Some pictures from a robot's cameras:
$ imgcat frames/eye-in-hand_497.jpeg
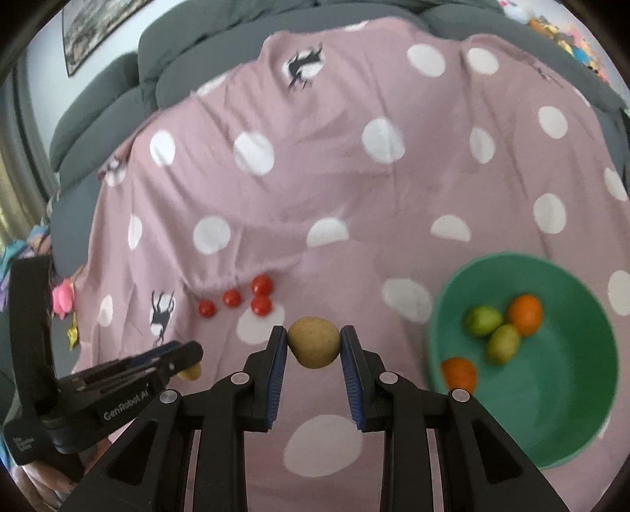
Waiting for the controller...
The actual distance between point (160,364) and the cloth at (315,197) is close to 321 millimeters.
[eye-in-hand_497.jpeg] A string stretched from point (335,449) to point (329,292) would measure 195 millimeters.
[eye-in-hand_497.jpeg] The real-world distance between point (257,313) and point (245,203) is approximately 189 millimeters.
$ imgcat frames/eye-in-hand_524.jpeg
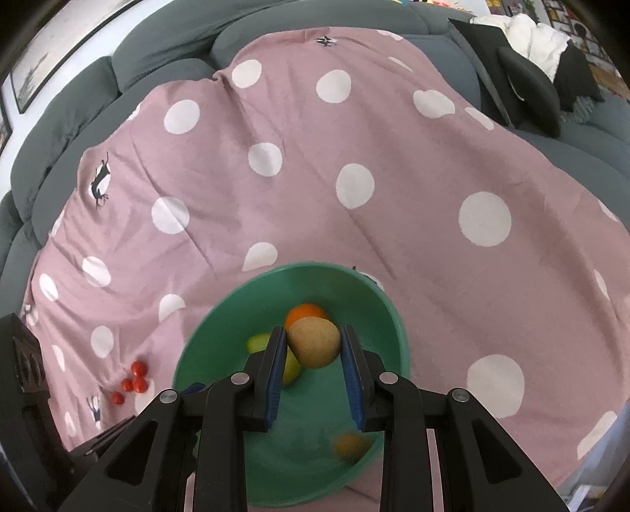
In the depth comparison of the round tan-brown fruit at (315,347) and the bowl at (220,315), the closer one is the round tan-brown fruit.
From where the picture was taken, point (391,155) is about 305 millimeters away.
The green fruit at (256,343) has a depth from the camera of 241 millimeters.
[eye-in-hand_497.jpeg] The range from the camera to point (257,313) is 309 millimeters.
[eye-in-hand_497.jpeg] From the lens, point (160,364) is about 124 millimeters away.
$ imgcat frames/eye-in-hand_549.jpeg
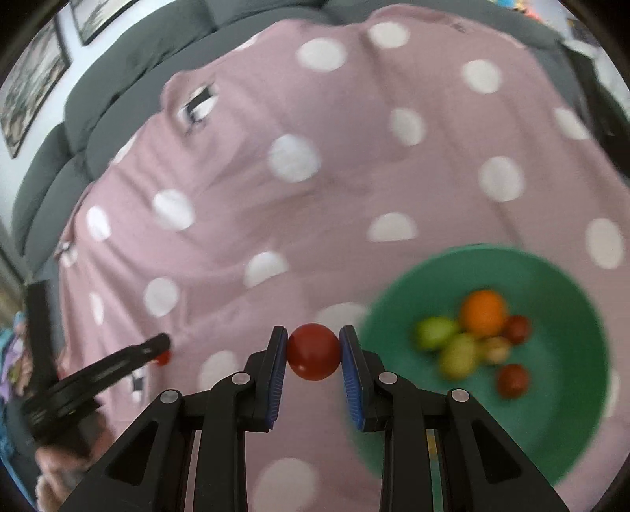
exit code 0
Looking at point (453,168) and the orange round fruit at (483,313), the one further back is point (453,168).
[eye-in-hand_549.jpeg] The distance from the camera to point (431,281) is 197 millimeters.
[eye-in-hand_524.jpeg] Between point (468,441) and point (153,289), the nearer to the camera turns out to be point (468,441).
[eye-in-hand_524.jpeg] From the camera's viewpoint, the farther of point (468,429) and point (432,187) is point (432,187).
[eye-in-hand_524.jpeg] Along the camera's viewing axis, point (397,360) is 140 millimeters out.
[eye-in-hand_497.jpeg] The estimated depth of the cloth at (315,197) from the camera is 374 millimeters.
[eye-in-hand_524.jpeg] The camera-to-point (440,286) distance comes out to 251 millimeters.
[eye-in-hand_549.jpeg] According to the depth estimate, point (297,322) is 265 millimeters from the camera.
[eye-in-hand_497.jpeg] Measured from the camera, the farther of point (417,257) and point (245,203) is point (245,203).
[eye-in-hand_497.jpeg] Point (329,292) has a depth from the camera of 315 millimeters.
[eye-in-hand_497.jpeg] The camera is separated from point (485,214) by 328 millimeters.
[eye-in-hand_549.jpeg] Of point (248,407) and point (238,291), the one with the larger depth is point (238,291).
